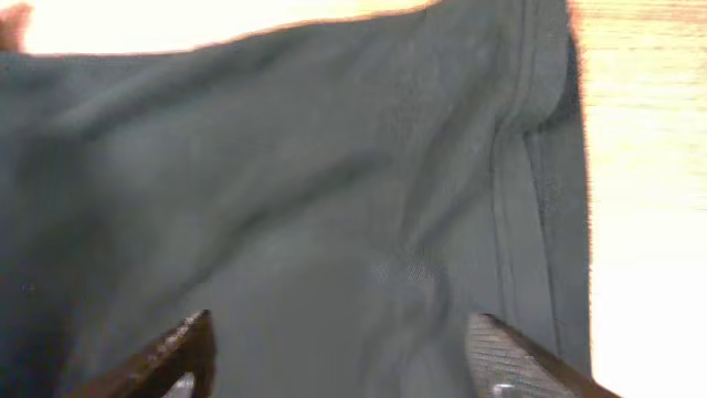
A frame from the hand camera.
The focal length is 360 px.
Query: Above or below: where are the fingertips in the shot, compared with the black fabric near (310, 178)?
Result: below
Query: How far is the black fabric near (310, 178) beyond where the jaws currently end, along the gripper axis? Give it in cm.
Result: 10.3 centimetres
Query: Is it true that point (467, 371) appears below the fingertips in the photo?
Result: yes
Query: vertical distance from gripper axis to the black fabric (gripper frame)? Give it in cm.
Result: 0.2 centimetres up
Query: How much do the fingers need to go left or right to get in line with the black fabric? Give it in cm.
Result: 2.1 centimetres to the left
